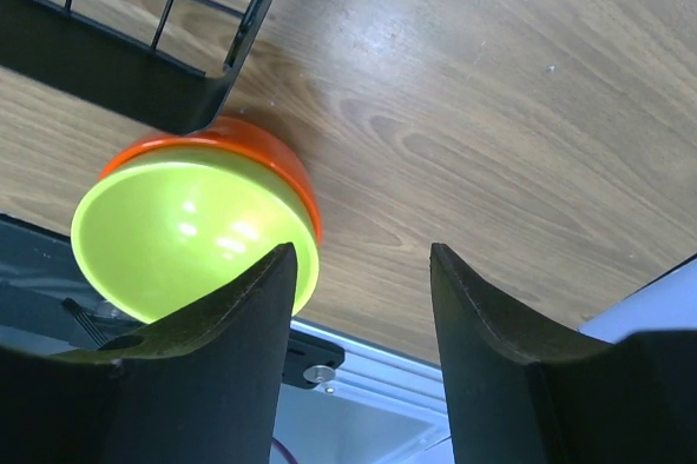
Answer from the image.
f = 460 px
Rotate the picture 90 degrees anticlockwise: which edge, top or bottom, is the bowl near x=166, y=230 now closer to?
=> bottom
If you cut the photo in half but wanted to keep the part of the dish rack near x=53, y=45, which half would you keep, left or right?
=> left
